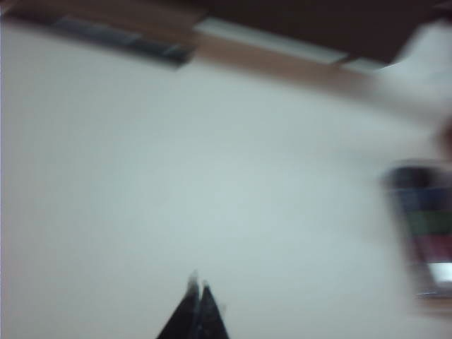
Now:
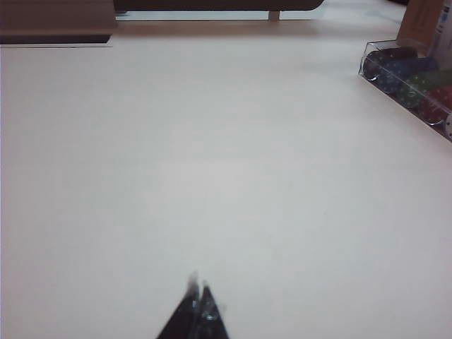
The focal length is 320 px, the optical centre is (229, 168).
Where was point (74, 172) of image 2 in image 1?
[164, 235]
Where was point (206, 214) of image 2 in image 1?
[253, 309]
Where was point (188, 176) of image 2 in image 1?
[246, 264]
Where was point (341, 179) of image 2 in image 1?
[360, 303]
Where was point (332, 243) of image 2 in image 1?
out of view
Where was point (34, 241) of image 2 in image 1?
[136, 301]
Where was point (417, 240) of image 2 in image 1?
out of view
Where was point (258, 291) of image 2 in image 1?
out of view
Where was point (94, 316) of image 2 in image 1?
out of view
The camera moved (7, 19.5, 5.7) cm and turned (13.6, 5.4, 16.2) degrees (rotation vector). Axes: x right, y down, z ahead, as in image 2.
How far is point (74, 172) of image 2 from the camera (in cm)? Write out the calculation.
Match in image 1: (164, 235)
Lens distortion: small
Corrected for the turn = (164, 235) rotated by (-13.6, -5.4, -16.2) degrees = (160, 344)
Shift in y = 344 − 172 = 172 px
Pixels from centre = 344 − 168 = 176 px
Depth = (focal length × move down − pixels from centre × move ahead) ÷ shift = (320 × 19.5 − 176 × 5.7) ÷ 172 = (6240 − 1003.2) ÷ 172 = 5236.8 ÷ 172 = 30.4 cm
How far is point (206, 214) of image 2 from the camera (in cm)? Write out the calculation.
Match in image 1: (253, 309)
Lens distortion: small
Corrected for the turn = (253, 309) rotated by (-13.6, -5.4, -16.2) degrees = (280, 399)
Shift in y = 399 − 214 = 185 px
Pixels from centre = 399 − 168 = 231 px
Depth = (focal length × move down − pixels from centre × move ahead) ÷ shift = (320 × 19.5 − 231 × 5.7) ÷ 185 = (6240 − 1316.7) ÷ 185 = 4923.3 ÷ 185 = 26.6 cm
